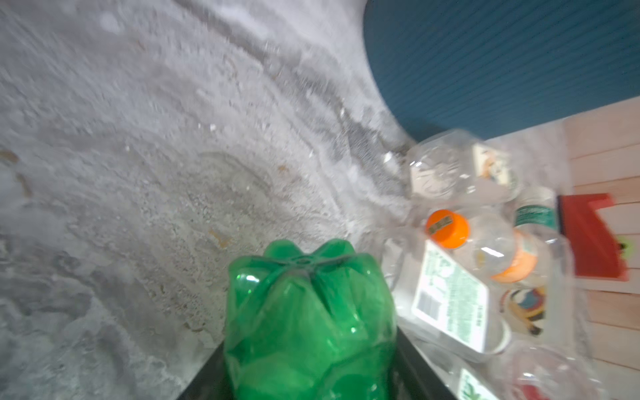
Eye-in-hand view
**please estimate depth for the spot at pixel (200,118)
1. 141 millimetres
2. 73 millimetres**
1

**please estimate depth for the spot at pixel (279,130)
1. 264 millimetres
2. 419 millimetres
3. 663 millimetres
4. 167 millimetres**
4

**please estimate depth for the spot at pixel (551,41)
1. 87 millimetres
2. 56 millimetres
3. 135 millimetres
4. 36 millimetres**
3

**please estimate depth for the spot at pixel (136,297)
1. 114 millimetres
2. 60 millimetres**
1

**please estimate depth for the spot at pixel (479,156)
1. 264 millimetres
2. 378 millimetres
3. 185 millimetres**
3

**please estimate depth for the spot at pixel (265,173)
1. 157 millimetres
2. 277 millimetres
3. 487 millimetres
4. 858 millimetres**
1

